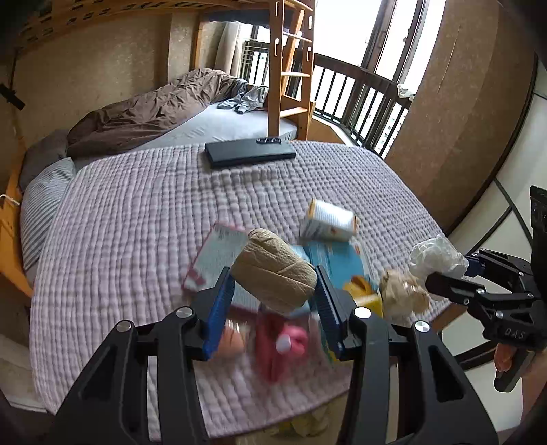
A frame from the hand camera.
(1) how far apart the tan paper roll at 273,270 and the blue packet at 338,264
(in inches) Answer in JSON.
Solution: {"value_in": 5.7}
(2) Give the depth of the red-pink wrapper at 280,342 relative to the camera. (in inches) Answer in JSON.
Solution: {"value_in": 5.9}
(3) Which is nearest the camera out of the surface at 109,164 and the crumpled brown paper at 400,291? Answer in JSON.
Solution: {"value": "crumpled brown paper at 400,291"}
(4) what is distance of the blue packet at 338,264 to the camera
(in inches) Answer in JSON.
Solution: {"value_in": 8.8}
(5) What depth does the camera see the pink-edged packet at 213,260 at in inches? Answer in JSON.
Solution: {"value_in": 7.8}
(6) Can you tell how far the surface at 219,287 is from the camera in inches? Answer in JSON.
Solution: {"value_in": 3.8}
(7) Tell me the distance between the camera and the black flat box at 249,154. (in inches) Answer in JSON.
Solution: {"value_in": 13.5}
